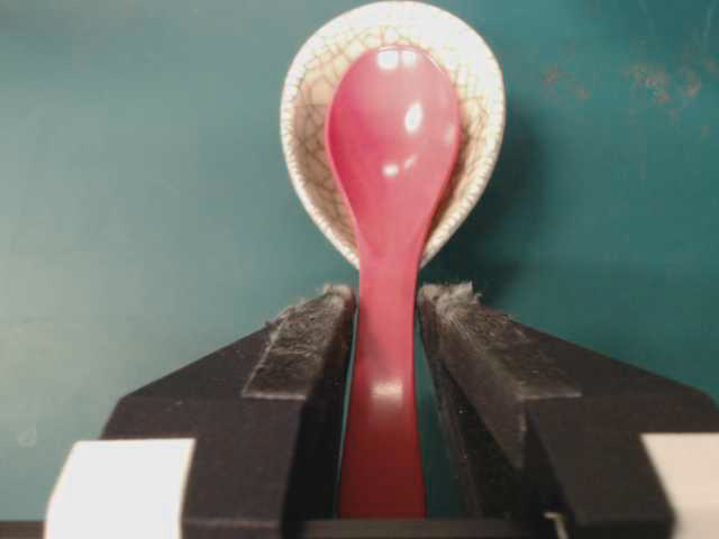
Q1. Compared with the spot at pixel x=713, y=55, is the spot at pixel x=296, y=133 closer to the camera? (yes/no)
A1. yes

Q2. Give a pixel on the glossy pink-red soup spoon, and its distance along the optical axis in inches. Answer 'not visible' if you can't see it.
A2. x=388, y=225, 7 inches

